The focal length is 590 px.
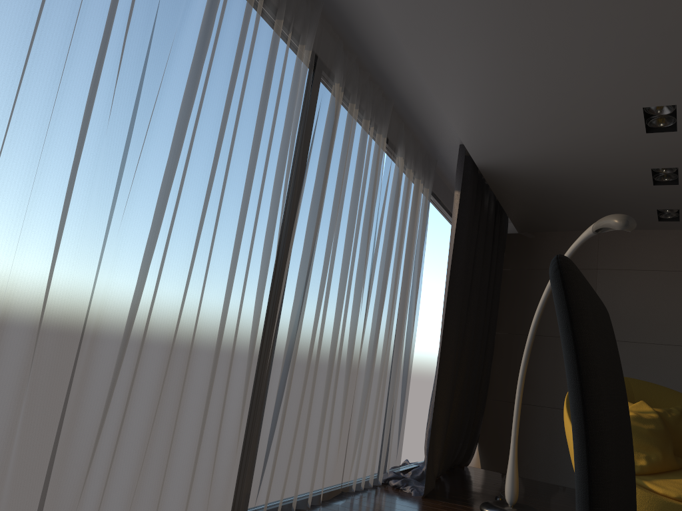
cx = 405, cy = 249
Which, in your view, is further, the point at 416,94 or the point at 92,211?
the point at 416,94

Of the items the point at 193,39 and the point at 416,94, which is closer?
the point at 193,39

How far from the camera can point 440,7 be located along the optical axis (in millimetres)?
2757

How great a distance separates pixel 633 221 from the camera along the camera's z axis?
2961 millimetres

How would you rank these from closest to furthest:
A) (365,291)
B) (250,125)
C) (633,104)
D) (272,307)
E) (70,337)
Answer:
(70,337) < (250,125) < (272,307) < (633,104) < (365,291)

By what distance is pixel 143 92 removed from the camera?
81.9 inches

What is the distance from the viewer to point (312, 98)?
126 inches

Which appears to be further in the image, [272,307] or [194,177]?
[272,307]

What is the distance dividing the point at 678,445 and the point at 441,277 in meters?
2.71

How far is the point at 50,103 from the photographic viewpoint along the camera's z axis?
1731 millimetres

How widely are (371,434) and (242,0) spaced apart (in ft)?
9.42

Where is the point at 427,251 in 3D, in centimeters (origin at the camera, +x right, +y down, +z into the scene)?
(20, 2, 540)

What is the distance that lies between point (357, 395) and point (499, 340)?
2.65 meters

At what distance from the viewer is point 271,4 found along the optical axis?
2.79 metres

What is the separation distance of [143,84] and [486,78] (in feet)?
6.27

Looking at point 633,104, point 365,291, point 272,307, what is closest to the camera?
point 272,307

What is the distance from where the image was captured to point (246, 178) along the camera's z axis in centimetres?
262

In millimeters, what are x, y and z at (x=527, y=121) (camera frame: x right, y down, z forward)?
(792, -829, 3785)

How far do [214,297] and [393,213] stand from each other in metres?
1.97

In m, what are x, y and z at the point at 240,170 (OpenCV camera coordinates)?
(-0.74, -0.35, 2.62)

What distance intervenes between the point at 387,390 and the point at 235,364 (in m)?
1.94

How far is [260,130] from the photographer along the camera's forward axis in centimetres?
268

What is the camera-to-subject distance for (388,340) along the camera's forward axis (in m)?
4.39
